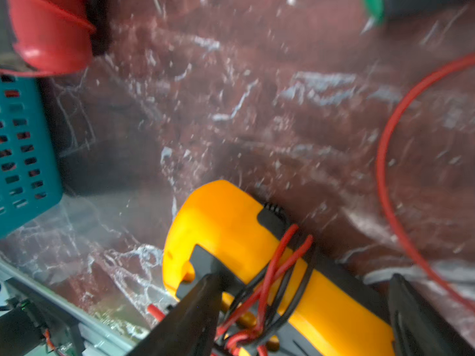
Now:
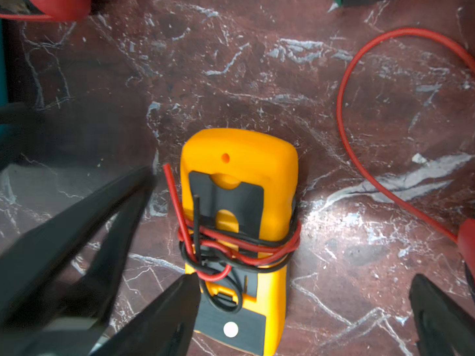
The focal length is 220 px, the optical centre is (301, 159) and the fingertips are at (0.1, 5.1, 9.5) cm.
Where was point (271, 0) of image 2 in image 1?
[282, 22]
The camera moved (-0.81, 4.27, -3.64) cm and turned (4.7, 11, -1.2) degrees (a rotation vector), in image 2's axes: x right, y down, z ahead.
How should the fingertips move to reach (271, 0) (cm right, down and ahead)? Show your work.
Match in image 1: (282, 22)
Lens distortion: small, but non-square pixels can throw off triangulation
Estimated depth ≈ 13.8 cm
Right of the camera ≈ -1.9 cm
Down from the camera ≈ -9.3 cm
From the fingertips = (right, down, depth) − fingertips = (-1.9, -9.3, 13.8) − (0.1, 5.1, 9.5) = (-2.0, -14.4, 4.3) cm
If I closed now, would that point be between the fingertips? no
